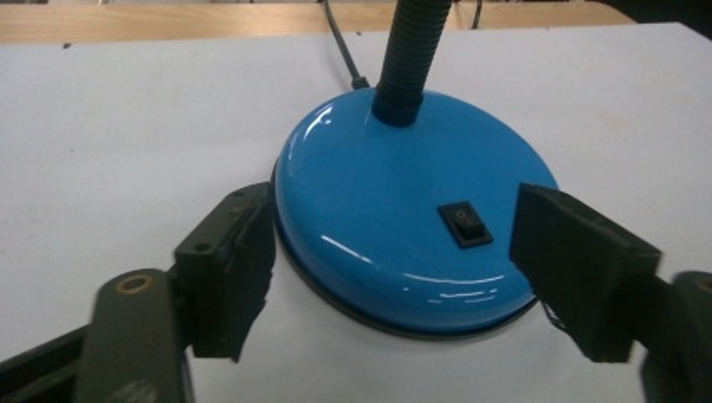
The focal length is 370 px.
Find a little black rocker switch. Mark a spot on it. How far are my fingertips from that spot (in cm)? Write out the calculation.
Where the fingertips would meet: at (388, 208), depth ≈ 11.2 cm
Little black rocker switch: at (464, 227), depth ≈ 14.5 cm
Forward = object depth - fingertip depth = 14.5 - 11.2 = 3.3 cm
Right of the fingertips ≈ 3.3 cm
Down from the fingertips ≈ 0.8 cm
Straight-line distance = sqrt(forward^2 + right^2 + down^2) = sqrt(3.3^2 + 3.3^2 + 0.8^2) = 4.7 cm
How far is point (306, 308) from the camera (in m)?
0.146
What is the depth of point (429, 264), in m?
0.138
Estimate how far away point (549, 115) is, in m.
0.260
